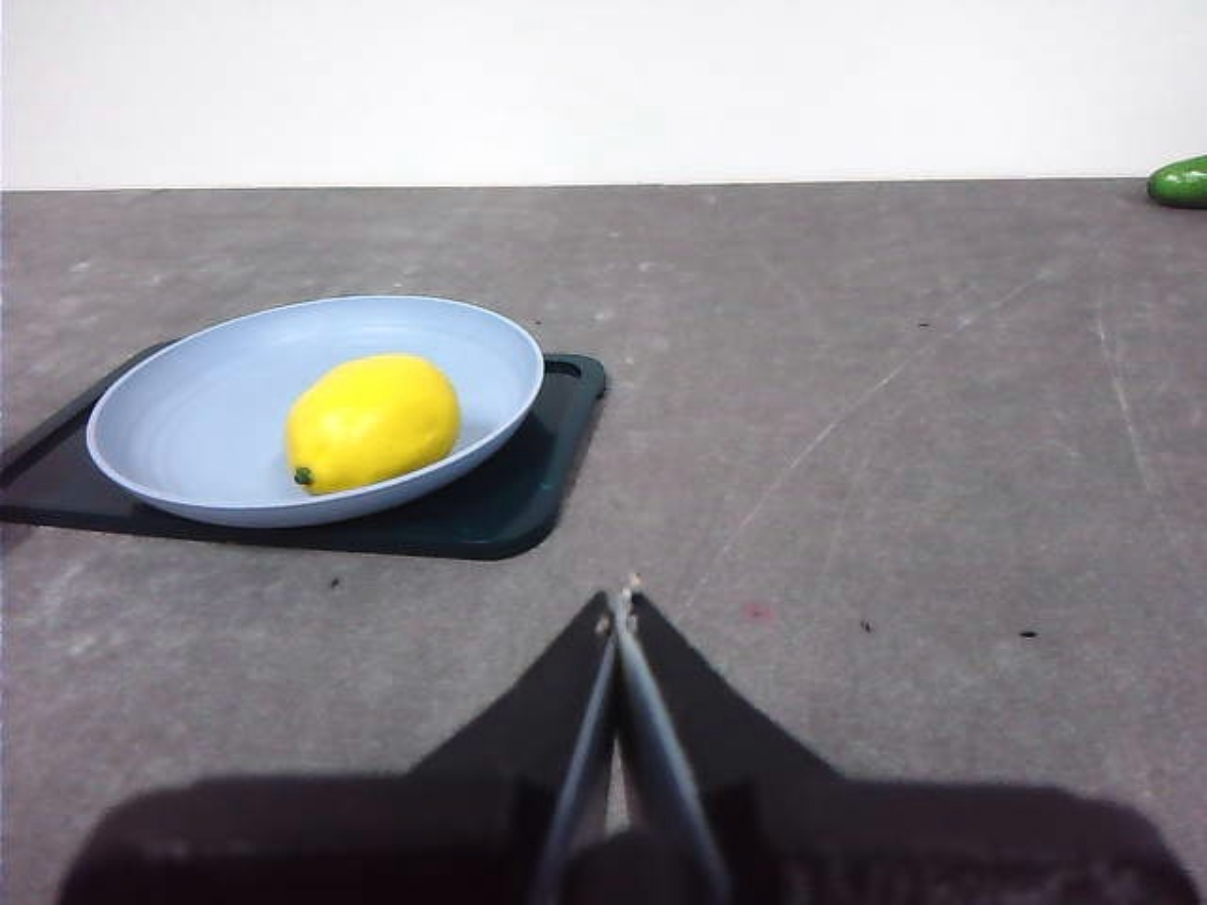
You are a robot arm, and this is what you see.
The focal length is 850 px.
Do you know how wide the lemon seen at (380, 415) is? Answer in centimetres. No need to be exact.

7

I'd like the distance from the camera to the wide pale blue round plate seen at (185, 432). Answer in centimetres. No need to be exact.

39

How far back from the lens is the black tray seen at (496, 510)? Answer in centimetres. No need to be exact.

35

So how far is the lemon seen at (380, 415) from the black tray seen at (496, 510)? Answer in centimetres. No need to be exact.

6

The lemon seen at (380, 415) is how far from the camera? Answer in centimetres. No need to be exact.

33

